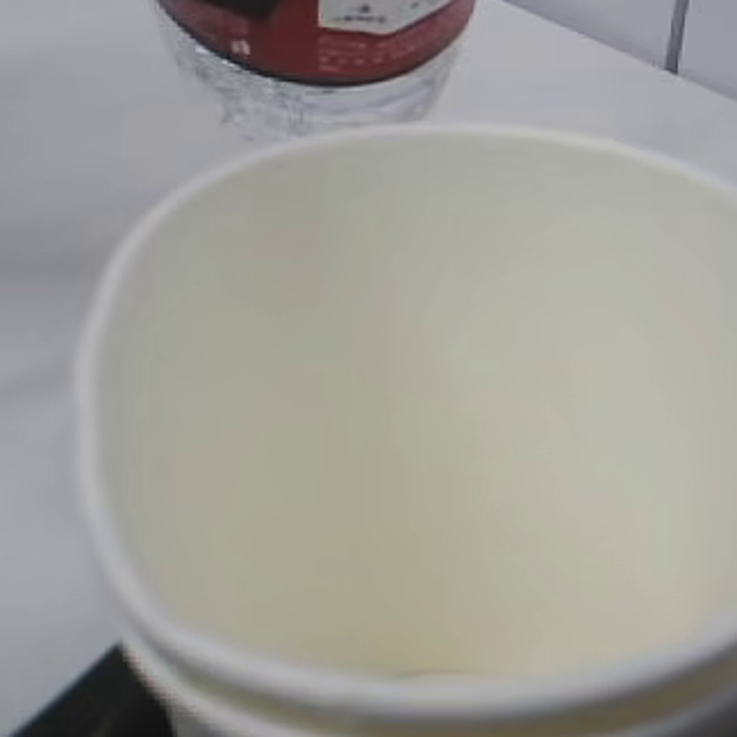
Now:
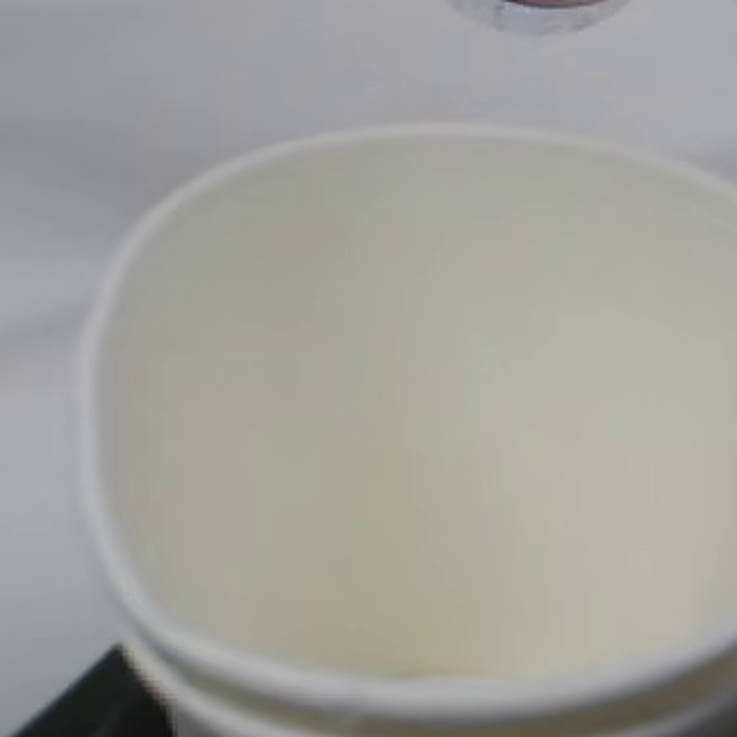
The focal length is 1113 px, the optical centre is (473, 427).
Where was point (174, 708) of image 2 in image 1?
on the gripper
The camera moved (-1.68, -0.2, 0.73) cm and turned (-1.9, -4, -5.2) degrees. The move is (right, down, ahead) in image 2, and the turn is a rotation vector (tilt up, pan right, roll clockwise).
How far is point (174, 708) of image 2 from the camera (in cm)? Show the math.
Same point in image 1: it moves with the camera, so can't triangulate
Estimated depth ≈ 9.5 cm
